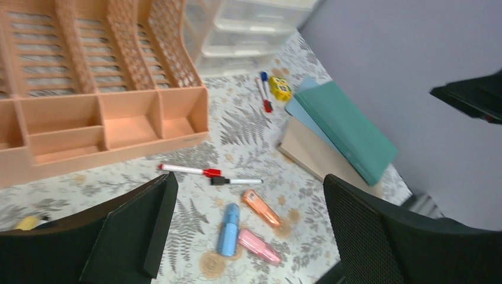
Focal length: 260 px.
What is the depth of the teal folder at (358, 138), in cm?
71.3
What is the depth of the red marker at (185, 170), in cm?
43.3
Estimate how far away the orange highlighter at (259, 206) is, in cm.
47.0
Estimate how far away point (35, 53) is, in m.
0.406
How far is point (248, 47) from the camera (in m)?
0.556
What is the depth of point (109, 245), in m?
0.080
